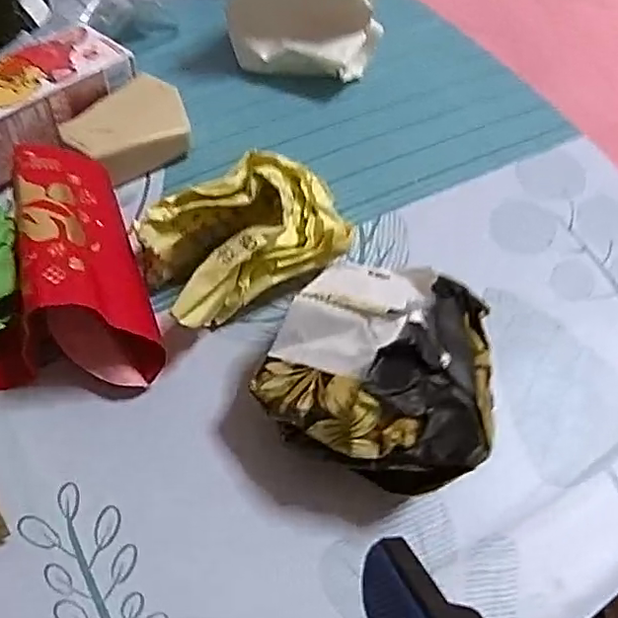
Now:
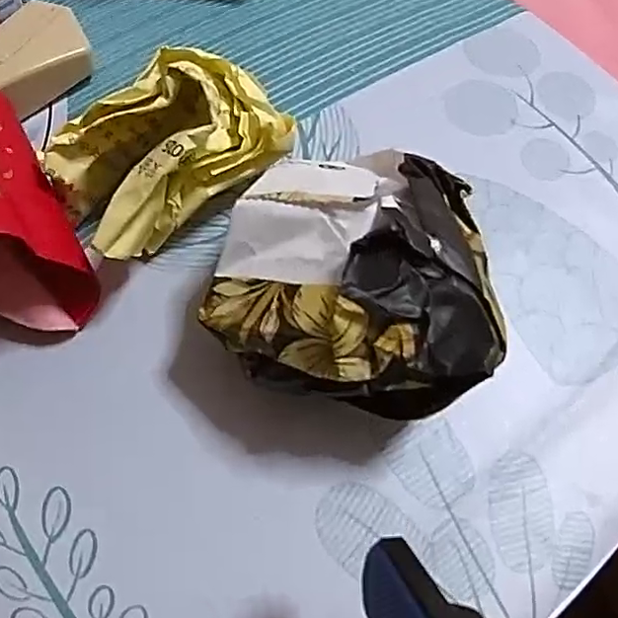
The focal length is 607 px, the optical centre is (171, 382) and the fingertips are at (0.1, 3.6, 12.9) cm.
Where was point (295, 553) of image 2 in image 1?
[298, 590]
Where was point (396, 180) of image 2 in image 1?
[427, 296]
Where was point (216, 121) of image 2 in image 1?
[287, 222]
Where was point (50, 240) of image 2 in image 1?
[126, 313]
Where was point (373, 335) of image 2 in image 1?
[383, 424]
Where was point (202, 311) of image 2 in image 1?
[254, 383]
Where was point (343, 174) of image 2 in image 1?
[386, 283]
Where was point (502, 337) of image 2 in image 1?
[487, 439]
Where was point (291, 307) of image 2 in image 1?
[324, 392]
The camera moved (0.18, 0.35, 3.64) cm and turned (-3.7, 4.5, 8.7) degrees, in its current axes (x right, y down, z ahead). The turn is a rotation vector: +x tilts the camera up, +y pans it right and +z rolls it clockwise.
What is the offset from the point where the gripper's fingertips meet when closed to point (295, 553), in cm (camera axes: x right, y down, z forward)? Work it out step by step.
Match in image 1: (298, 590)
Lens distortion: too large to triangulate
Estimated depth ≈ 15.7 cm
Right of the camera ≈ 3.3 cm
Down from the camera ≈ 4.6 cm
Offset = (right, down, depth) − fingertips = (3.3, 4.6, 15.7) − (0.1, 3.6, 12.9) = (3.2, 1.0, 2.8) cm
Between the fingers? no
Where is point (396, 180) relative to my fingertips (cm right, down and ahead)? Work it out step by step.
Match in image 1: (427, 296)
Lens distortion: too large to triangulate
Estimated depth ≈ 14.0 cm
Right of the camera ≈ 5.7 cm
Down from the camera ≈ -5.1 cm
Offset = (right, down, depth) − fingertips = (5.7, -5.1, 14.0) − (0.1, 3.6, 12.9) = (5.6, -8.7, 1.1) cm
Between the fingers? no
